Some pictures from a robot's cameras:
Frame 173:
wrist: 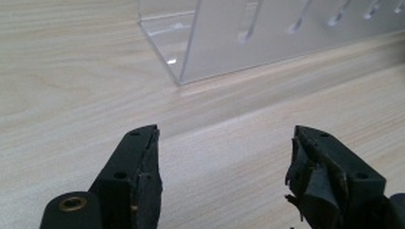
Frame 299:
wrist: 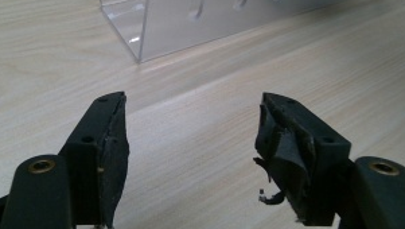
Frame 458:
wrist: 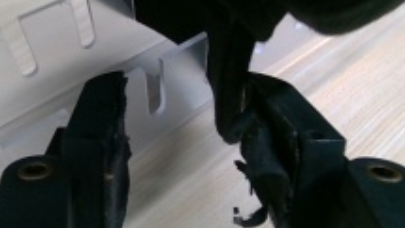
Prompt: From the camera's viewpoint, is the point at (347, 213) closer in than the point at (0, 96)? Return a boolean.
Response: true

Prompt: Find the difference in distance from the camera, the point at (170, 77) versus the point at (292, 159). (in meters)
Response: 0.113

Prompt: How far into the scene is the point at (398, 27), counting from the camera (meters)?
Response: 0.327

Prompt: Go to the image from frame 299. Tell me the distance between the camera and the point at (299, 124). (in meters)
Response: 0.084

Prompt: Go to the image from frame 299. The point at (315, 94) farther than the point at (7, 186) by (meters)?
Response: 0.090

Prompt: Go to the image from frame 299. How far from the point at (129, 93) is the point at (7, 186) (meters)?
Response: 0.082

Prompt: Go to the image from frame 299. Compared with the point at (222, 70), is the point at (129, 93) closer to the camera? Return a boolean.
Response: true

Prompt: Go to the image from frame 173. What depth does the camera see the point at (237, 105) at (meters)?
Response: 0.195

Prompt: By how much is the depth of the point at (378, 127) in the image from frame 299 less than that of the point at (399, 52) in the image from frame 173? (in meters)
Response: 0.061

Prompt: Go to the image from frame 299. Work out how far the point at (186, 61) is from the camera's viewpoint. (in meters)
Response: 0.204

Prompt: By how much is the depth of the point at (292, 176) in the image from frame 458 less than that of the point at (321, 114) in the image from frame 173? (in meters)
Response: 0.124

